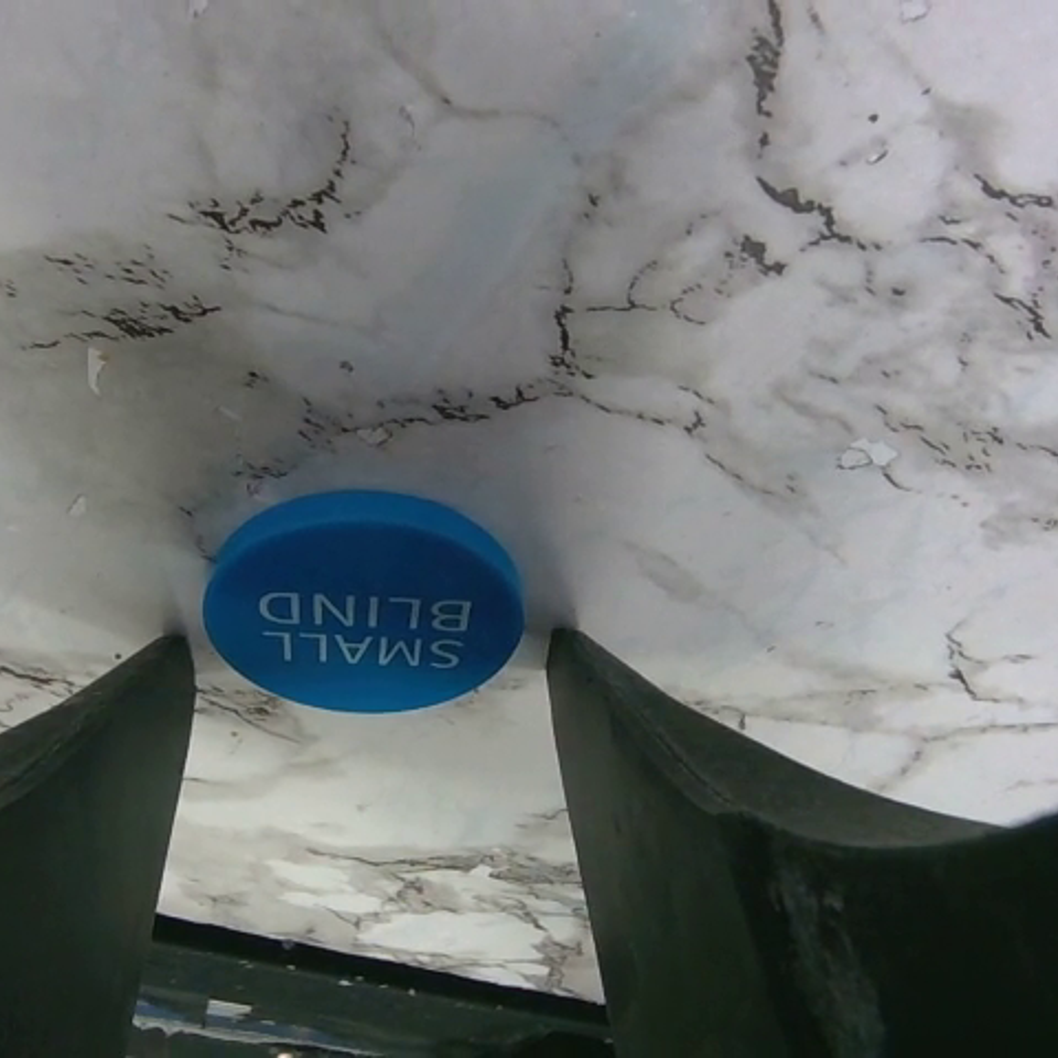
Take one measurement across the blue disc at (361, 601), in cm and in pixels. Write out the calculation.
Actual span ≈ 4.9 cm
Opposite edges: (203, 601), (523, 601)
Span in the image = 523 − 203 = 320 px
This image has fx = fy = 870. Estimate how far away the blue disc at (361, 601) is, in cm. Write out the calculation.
Depth = focal length × actual span / span in the image = 870 × 4.9 / 320 = 13.3 cm
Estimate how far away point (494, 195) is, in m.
0.091
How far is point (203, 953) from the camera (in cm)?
27.0
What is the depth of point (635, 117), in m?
0.085
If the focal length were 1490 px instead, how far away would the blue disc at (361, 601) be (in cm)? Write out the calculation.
Depth = focal length × actual span / span in the image = 1490 × 4.9 / 320 = 22.8 cm
